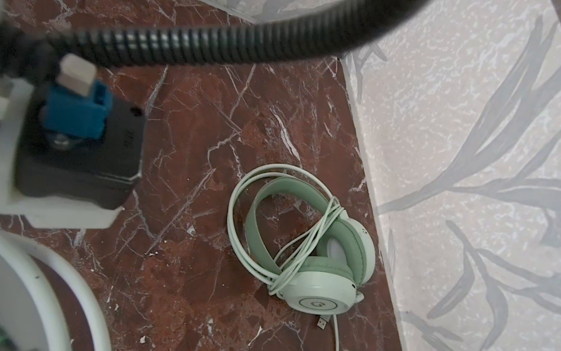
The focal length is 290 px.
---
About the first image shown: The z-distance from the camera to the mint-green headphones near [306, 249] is 14.2 inches.
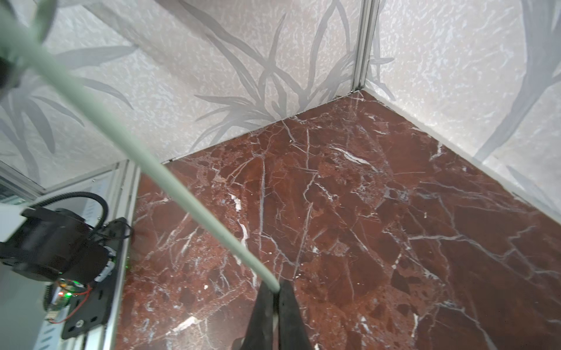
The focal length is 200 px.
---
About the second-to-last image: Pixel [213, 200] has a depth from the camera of 16.0 inches.
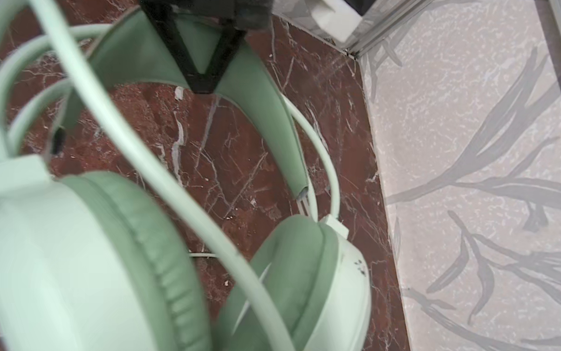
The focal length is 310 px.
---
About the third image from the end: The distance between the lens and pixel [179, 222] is 14.7 inches.
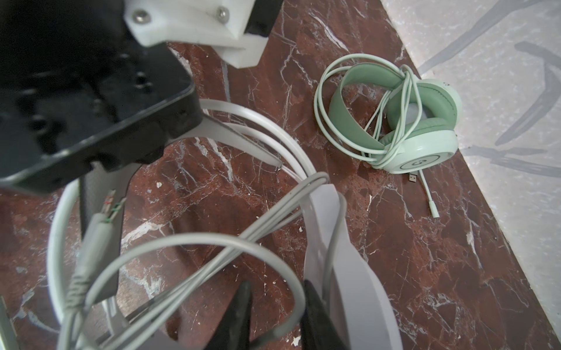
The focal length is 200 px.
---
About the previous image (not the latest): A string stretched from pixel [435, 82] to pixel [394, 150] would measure 6.4 inches.
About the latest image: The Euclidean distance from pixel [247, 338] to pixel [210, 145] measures 8.8 inches.
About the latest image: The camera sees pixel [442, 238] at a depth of 14.2 inches.
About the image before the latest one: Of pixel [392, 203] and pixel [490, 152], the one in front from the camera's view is pixel [490, 152].
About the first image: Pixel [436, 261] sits 19.1 inches from the camera.
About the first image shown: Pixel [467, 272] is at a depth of 17.4 inches.
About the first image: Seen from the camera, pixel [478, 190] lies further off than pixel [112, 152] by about 13.3 inches.
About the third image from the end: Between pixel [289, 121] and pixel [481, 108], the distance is 16.2 inches.
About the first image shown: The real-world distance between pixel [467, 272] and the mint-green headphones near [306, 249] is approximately 11.7 inches.
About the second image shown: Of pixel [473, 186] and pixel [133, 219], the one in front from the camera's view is pixel [473, 186].
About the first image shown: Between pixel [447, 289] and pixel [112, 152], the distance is 21.3 inches.
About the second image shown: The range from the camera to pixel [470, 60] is 14.9 inches.
